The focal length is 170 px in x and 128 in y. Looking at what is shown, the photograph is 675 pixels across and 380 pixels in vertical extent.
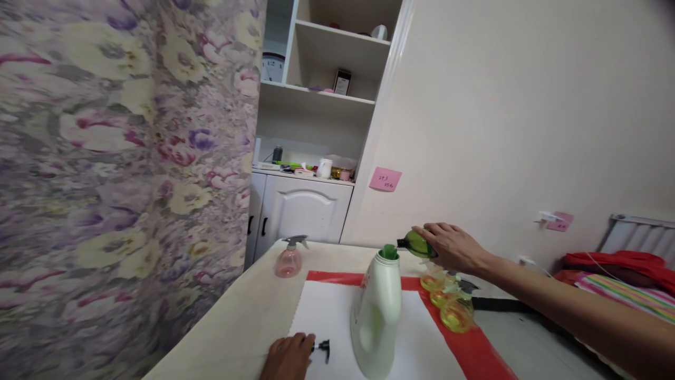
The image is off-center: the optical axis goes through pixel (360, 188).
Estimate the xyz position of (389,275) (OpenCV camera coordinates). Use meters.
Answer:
(0.067, 0.265, 0.391)

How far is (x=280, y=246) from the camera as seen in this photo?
77.0 cm

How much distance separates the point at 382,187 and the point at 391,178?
3.03 inches

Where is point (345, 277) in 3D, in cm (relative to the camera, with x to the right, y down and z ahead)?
(-5.3, 43.9, 63.5)

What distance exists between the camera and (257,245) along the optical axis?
0.900 metres

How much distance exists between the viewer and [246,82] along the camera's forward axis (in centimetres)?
41.7

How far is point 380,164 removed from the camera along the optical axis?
32.69 inches

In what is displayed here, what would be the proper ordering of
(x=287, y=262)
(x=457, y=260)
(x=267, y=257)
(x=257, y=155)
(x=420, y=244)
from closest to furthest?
(x=457, y=260) < (x=420, y=244) < (x=287, y=262) < (x=267, y=257) < (x=257, y=155)

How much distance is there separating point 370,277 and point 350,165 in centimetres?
82.0

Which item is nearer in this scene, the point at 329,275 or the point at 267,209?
the point at 329,275

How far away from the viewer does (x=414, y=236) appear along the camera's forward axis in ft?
1.308

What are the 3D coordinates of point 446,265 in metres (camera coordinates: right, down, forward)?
(0.163, 0.192, 0.322)

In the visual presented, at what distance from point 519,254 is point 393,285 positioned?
129.5 centimetres

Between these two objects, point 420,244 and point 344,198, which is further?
point 344,198

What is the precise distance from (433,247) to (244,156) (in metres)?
0.548

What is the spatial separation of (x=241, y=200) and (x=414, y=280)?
738 millimetres

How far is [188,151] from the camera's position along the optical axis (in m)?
0.412

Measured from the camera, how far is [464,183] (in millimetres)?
926

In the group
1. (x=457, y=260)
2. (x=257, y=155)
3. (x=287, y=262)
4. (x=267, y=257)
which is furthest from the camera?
(x=257, y=155)

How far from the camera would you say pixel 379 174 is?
0.848 meters

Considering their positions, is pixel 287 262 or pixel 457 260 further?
pixel 287 262

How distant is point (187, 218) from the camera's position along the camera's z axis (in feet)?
1.500

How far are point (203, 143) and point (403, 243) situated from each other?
0.588 meters
